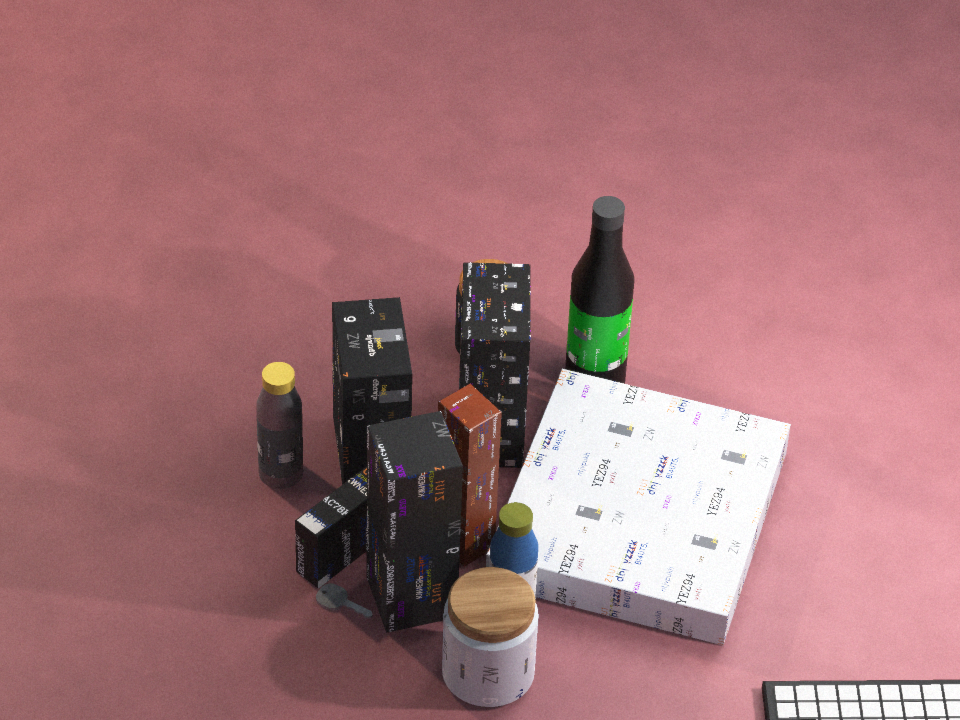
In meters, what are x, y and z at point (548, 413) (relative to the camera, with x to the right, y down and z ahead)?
(0.065, 0.051, 2.955)

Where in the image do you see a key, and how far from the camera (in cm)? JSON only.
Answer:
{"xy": [338, 600], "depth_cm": 284.0}

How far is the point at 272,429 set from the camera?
9.441 ft

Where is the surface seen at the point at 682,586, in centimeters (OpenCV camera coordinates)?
(18.4, 20.6, 281.1)

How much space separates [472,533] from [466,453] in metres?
0.11

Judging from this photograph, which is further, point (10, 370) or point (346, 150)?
point (346, 150)

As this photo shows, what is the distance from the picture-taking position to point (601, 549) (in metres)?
2.84

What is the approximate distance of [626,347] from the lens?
3.00m

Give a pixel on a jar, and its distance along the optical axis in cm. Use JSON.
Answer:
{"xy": [489, 637], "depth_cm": 269.1}

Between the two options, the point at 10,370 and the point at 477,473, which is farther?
the point at 10,370

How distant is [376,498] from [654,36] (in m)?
0.87

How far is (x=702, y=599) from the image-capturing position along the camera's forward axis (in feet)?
9.19

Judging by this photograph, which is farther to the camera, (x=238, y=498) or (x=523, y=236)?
(x=523, y=236)

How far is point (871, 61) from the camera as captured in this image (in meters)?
3.39

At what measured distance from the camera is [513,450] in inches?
115.94

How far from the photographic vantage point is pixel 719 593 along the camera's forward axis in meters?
2.81

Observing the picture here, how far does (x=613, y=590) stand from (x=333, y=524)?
26.1 cm

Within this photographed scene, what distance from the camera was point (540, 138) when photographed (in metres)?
3.29

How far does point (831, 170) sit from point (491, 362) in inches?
22.90
